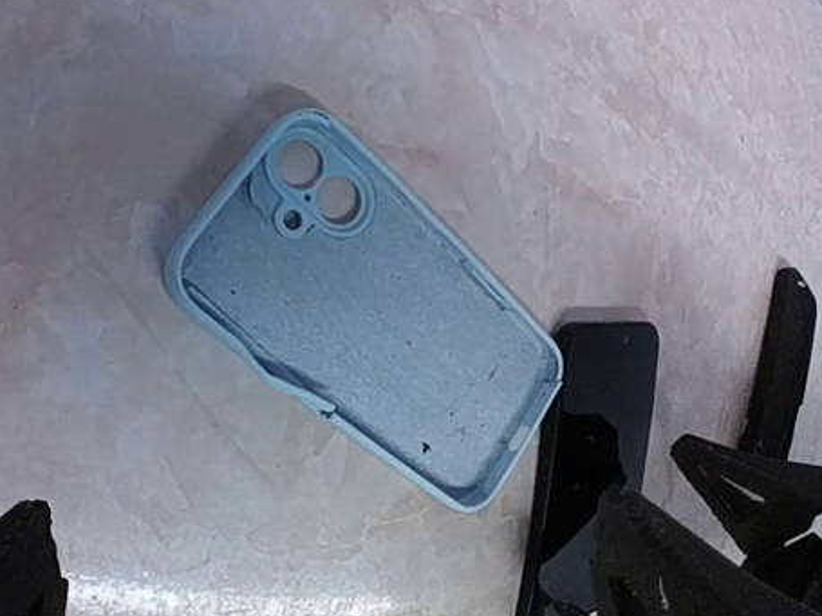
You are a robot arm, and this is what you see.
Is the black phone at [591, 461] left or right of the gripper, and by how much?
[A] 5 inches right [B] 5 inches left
A
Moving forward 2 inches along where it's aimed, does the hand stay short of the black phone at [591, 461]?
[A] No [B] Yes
B
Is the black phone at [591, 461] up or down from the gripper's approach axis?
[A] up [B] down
B
